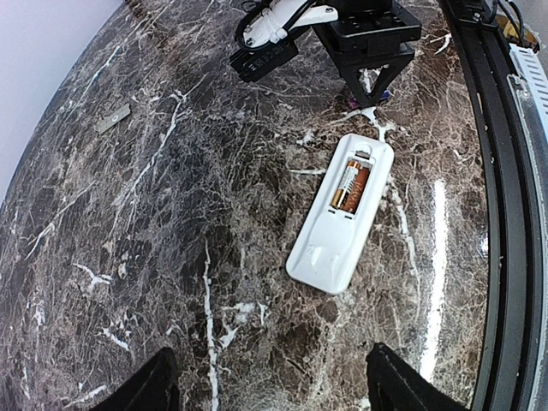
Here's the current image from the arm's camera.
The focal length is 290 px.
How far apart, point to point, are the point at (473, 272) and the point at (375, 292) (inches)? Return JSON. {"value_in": 3.3}
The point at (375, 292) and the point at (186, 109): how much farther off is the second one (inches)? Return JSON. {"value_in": 4.8}
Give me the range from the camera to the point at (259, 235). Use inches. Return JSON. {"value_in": 9.7}
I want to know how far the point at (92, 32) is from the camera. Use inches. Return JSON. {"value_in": 21.6}
